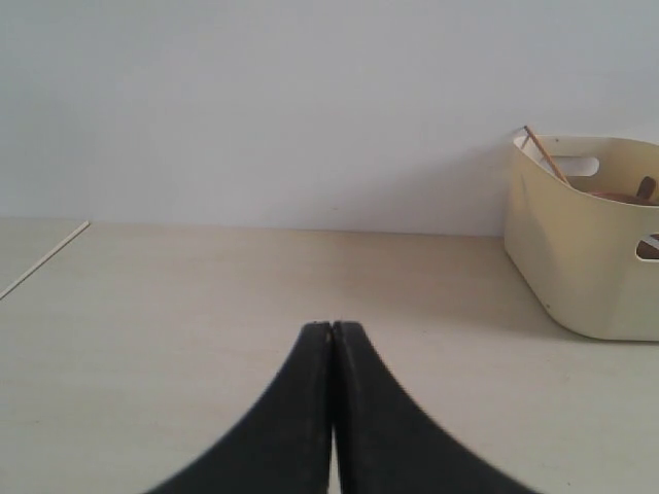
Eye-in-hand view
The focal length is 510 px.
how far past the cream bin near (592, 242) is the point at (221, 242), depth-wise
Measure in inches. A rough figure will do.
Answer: 8 in
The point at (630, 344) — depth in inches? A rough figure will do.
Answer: 19 in
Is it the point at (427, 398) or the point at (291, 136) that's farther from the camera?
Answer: the point at (291, 136)
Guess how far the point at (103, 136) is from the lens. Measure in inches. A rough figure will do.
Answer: 26 in
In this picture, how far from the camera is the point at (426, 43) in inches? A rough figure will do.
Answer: 23 in
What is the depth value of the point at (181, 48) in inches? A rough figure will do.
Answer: 24 in
